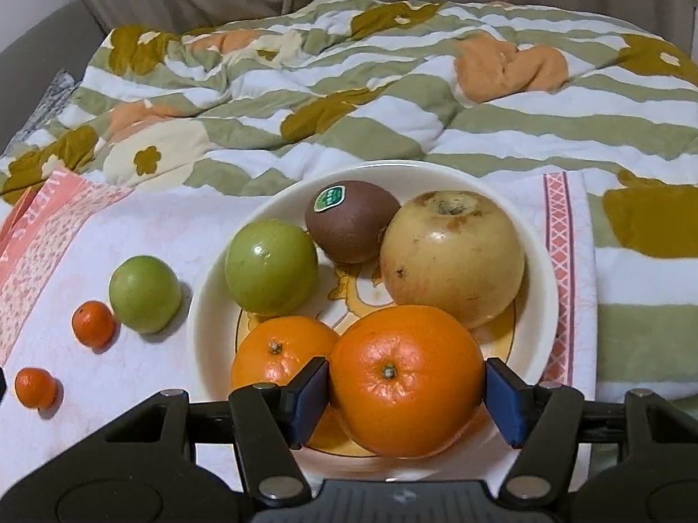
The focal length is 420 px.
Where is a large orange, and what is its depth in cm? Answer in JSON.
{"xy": [406, 387], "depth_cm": 12.0}
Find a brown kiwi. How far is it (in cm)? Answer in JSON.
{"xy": [352, 221], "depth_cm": 23.4}
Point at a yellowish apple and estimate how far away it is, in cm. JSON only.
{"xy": [454, 258], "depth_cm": 18.6}
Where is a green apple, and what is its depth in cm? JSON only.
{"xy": [271, 266], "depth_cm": 21.5}
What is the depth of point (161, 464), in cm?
5.4
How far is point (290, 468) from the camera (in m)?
0.06
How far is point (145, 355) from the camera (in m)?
0.25
